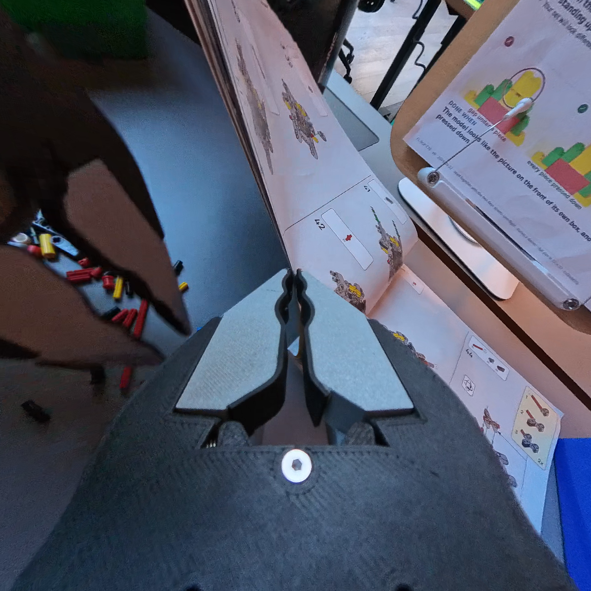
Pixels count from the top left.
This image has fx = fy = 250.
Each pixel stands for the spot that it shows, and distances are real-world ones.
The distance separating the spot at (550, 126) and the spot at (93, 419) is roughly 17.0 in.
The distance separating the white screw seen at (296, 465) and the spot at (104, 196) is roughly 4.6 in.
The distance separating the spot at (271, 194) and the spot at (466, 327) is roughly 10.9 in.
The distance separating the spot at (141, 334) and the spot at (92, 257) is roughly 3.5 in.
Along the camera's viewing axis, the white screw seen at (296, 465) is 2.1 in out.
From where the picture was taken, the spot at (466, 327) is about 11.4 in away.
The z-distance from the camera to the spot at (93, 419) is 6.0 in.
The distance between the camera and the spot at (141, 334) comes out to 7.1 in.
